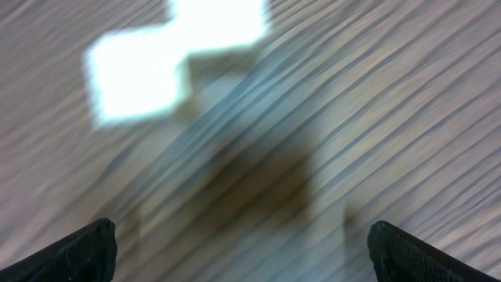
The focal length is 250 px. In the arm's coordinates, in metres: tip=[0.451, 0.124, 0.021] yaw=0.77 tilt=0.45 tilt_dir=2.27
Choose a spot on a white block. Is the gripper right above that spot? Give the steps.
White block: at (135, 59)
Where the gripper would land: (246, 215)
Error right in the image: about -0.054 m
Error up in the image: about 0.072 m
Image right, in the arm's axes = (cos(yaw), sin(yaw)) = (cos(0.77), sin(0.77)) = (0.718, 0.696)
Image up, in the arm's axes = (-sin(yaw), cos(yaw)) = (-0.696, 0.718)
Move = error right * image right + error up * image up = -0.054 * (0.718, 0.696) + 0.072 * (-0.696, 0.718) = (-0.089, 0.014) m
New position = tip + move = (0.451, 0.124) + (-0.089, 0.014) = (0.362, 0.138) m
Distance to move = sqrt((-0.089)^2 + 0.014^2) = 0.090 m
Lined up (within 0.02 m)? 0.090 >= 0.02, so no
